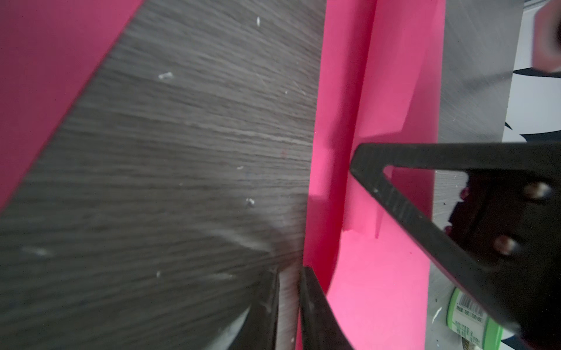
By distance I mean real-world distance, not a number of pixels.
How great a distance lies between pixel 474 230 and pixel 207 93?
4.67 inches

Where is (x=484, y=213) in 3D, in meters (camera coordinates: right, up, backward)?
(0.082, -0.018, -0.081)

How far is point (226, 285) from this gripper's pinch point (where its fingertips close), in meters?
0.028

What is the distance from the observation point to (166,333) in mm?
71

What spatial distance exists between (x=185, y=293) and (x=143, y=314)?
0.043 ft

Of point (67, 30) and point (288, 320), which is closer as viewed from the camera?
point (67, 30)

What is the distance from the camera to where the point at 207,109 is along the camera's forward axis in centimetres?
7.0

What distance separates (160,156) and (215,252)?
0.132 ft

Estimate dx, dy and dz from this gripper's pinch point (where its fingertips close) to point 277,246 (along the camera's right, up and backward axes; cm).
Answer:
(-0.4, 1.5, -0.1)

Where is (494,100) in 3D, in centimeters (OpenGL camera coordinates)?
(36.9, 11.2, -34.5)

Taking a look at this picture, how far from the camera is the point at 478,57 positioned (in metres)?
0.259

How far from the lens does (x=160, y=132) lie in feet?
0.207

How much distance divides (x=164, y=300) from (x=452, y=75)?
0.297m

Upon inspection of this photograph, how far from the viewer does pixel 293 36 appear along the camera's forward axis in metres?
0.087

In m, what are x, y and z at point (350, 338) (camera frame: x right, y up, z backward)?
(0.040, -0.099, -0.122)

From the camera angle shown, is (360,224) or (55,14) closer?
(55,14)

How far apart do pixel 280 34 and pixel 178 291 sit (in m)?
0.103

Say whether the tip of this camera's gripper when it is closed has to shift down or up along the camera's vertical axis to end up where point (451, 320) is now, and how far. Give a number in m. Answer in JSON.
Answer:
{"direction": "down", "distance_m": 0.167}

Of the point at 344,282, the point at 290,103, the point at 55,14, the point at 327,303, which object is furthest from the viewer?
the point at 344,282

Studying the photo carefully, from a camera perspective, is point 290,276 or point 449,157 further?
point 290,276

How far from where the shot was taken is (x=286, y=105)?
0.294ft

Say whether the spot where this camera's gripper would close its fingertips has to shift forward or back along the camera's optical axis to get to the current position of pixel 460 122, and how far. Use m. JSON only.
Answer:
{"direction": "forward", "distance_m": 0.149}

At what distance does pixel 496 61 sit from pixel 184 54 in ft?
1.567

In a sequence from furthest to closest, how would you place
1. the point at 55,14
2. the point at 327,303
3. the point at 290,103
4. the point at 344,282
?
the point at 344,282 → the point at 290,103 → the point at 327,303 → the point at 55,14

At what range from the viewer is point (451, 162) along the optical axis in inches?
3.06

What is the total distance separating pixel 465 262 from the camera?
0.069m

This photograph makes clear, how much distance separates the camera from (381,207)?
9.5cm
